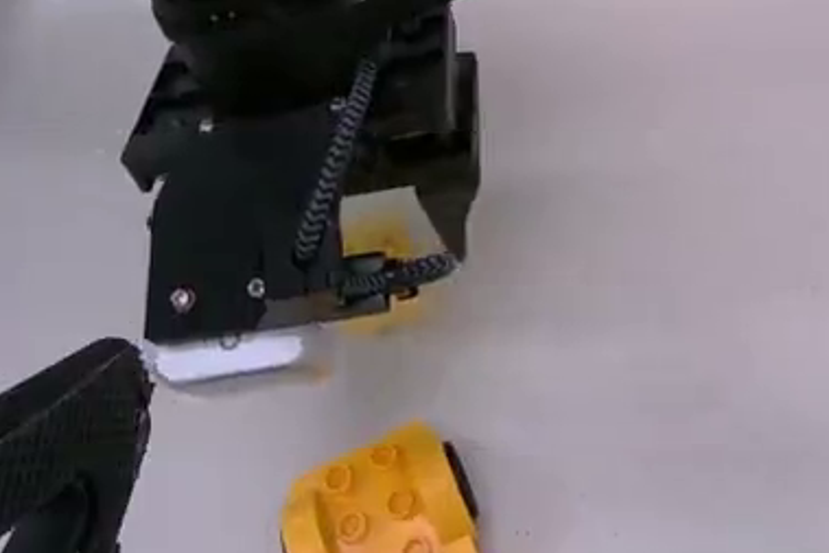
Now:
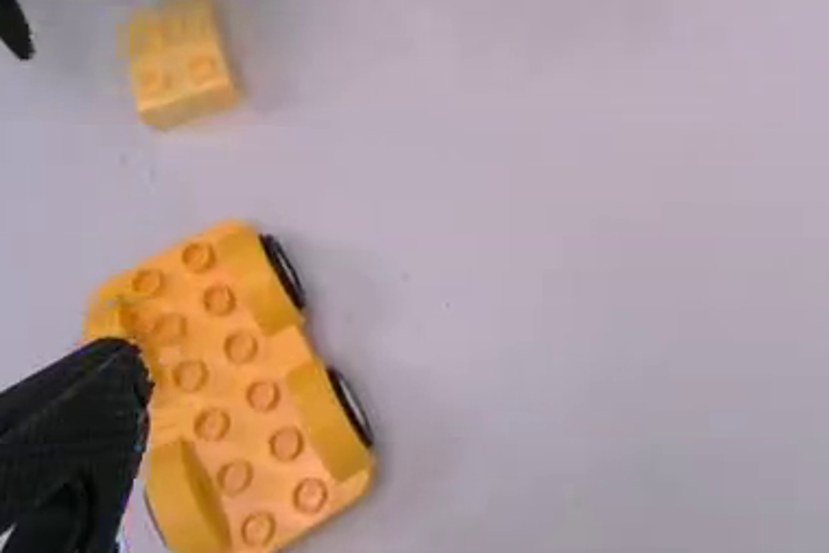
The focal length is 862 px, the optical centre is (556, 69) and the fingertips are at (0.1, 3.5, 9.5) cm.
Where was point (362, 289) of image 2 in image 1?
[531, 505]
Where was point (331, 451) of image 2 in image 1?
out of view
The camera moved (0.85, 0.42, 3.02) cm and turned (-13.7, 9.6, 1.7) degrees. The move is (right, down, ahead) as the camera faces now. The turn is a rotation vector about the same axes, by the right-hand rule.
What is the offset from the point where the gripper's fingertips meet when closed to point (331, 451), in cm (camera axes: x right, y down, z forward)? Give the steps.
In image 1: out of view, so can't triangulate
Estimated depth: about 24.6 cm
Right of the camera = (x - centre x) * depth / focal length = (331 - 556) * 24.6 / 862 = -6.4 cm
Down from the camera = (y - centre y) * depth / focal length = (451 - 69) * 24.6 / 862 = 10.9 cm
Offset = (right, down, depth) - fingertips = (-6.4, 10.9, 24.6) - (0.1, 3.5, 9.5) = (-6.5, 7.4, 15.1) cm
Is that point where the fingertips would close? no
